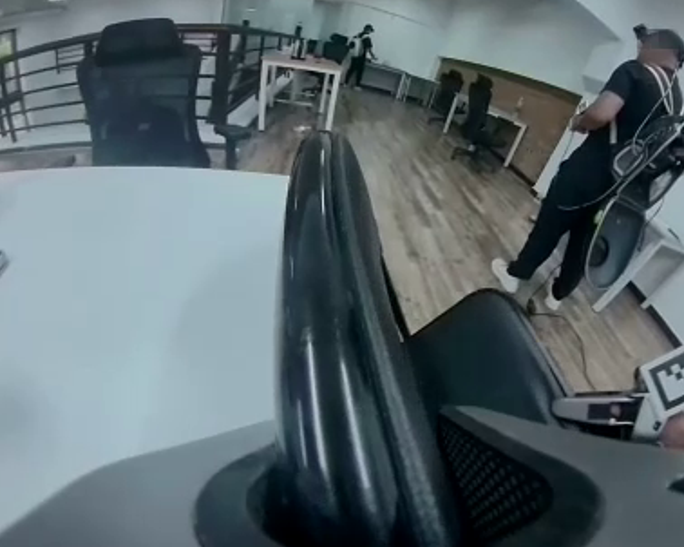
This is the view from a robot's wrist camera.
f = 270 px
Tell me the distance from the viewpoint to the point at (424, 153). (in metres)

~3.222 m

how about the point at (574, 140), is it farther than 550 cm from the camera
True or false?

false

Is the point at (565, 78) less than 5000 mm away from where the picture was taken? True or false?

true

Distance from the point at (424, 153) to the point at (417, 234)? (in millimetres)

~1991 mm

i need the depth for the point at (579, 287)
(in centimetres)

~168.8 cm

